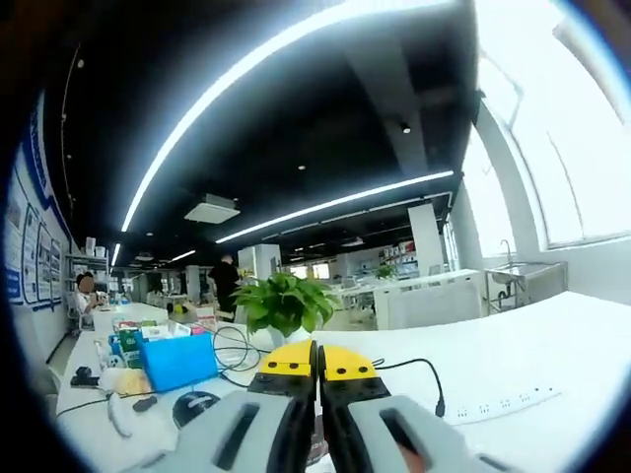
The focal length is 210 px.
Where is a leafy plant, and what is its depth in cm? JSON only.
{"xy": [280, 304], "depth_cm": 63.5}
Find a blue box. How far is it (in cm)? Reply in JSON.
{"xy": [176, 362], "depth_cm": 37.0}
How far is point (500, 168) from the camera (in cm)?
162.9
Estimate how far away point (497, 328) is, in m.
0.489
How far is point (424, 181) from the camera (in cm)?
377.3
